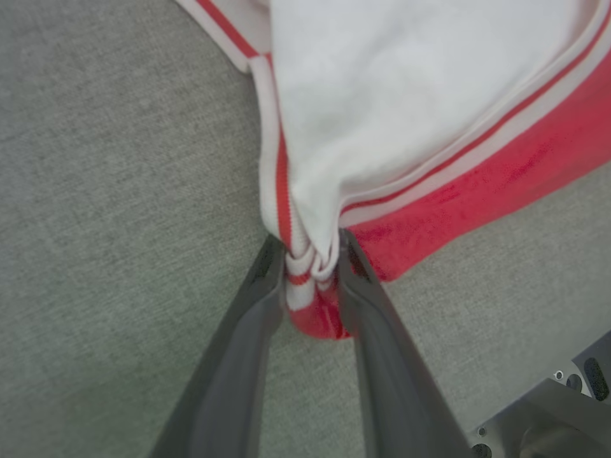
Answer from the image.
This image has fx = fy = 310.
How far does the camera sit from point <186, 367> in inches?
4
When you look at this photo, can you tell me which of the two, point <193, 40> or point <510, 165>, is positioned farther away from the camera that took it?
point <510, 165>
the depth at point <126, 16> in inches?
4
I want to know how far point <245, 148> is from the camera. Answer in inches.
4
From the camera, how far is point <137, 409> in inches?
4
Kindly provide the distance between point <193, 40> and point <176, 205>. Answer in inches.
2
